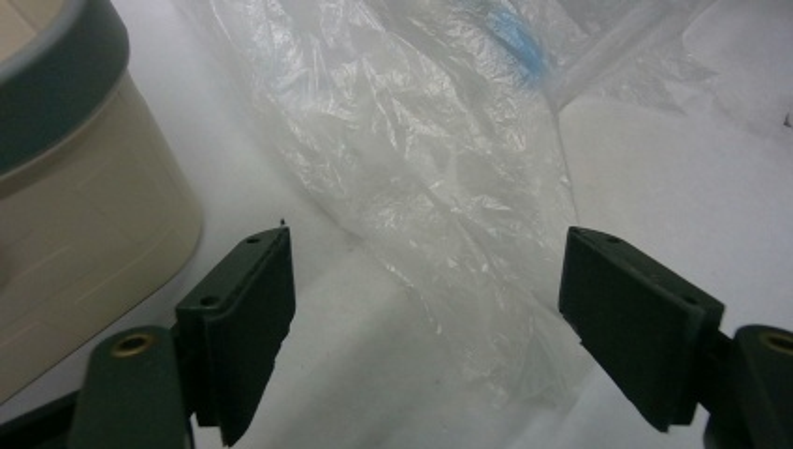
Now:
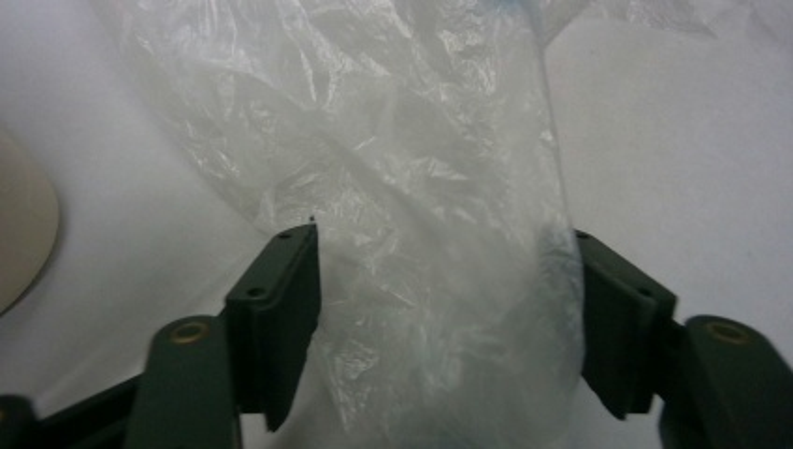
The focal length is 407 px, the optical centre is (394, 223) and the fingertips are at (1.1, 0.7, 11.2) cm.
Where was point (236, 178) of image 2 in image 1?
[334, 194]
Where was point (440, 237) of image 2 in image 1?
[493, 248]
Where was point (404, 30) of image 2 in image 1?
[462, 107]
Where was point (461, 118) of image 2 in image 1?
[502, 166]
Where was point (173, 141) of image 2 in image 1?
[286, 166]
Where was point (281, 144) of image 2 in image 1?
[368, 175]
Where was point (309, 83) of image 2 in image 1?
[392, 138]
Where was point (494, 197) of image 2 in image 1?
[529, 218]
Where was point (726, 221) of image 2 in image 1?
[696, 249]
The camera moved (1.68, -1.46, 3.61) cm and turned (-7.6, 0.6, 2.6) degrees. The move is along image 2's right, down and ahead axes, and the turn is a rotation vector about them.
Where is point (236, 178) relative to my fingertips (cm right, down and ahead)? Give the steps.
Match in image 1: (334, 194)
Lens distortion: small
Without the rotation = (334, 194) rotated by (7.6, -0.6, -2.6) degrees = (326, 142)
Parallax in x = 326 - 236 = 90 px
Pixels from centre = 326 - 394 = -68 px
Depth = (focal length × move right - pixels from centre × move ahead) / parallax = (407 × 1.68 - (-68) × 3.61) / 90 = (683.76 - (-245.48)) / 90 = 929.24 / 90 = 10.3 cm
Right of the camera = (x - centre x) × depth / focal length = (236 - 394) × 10.3 / 407 = -4.0 cm
Down from the camera = (y - centre y) × depth / focal length = (178 - 223) × 10.3 / 407 = -1.1 cm
From the fingertips = (right, down, depth) - fingertips = (-4.0, -1.1, 10.3) - (1.1, 0.7, 11.2) = (-5.1, -1.8, -0.9) cm
Would closing now pinch that exact spot? no
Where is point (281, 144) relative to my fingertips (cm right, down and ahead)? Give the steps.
Match in image 1: (368, 175)
Lens distortion: small
Without the rotation = (368, 175) rotated by (7.6, -0.6, -2.6) degrees = (360, 120)
Parallax in x = 360 - 281 = 79 px
Pixels from centre = 360 - 394 = -34 px
Depth = (focal length × move right - pixels from centre × move ahead) / parallax = (407 × 1.68 - (-34) × 3.61) / 79 = (683.76 - (-122.74)) / 79 = 806.5 / 79 = 10.2 cm
Right of the camera = (x - centre x) × depth / focal length = (281 - 394) × 10.2 / 407 = -2.8 cm
Down from the camera = (y - centre y) × depth / focal length = (144 - 223) × 10.2 / 407 = -2.0 cm
From the fingertips = (right, down, depth) - fingertips = (-2.8, -2.0, 10.2) - (1.1, 0.7, 11.2) = (-3.9, -2.7, -1.0) cm
Would closing now pinch that exact spot? no
